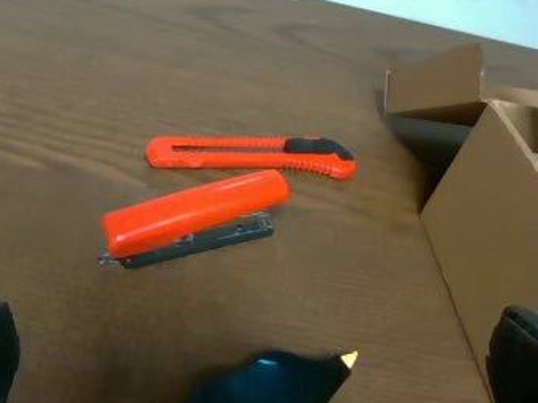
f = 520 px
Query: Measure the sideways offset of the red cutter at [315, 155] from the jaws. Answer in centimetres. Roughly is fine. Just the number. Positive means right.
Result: +5
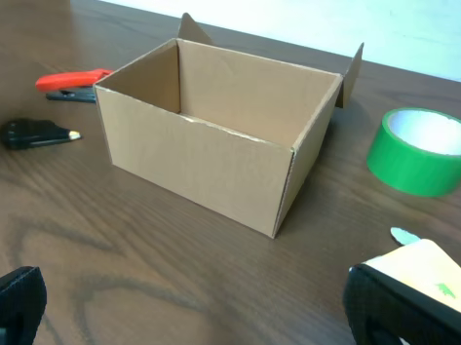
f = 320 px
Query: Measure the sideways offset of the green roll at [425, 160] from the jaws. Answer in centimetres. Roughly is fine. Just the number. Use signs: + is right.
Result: +21
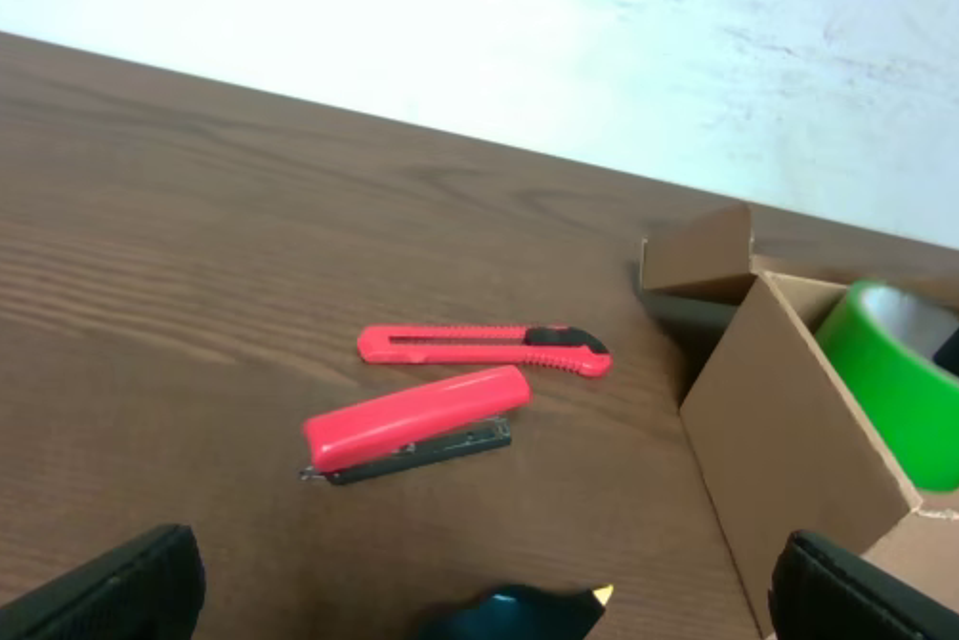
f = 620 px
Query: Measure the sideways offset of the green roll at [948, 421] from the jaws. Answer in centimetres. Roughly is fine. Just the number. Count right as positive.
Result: +19
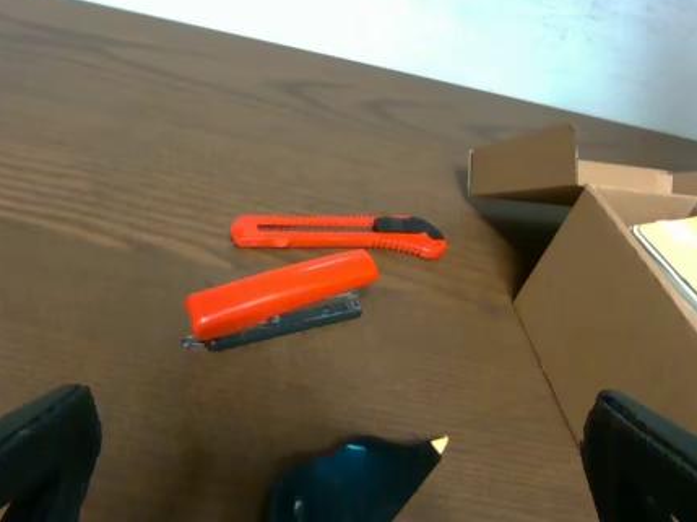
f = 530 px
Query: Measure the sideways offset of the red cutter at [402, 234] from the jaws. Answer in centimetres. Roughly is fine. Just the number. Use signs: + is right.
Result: +4
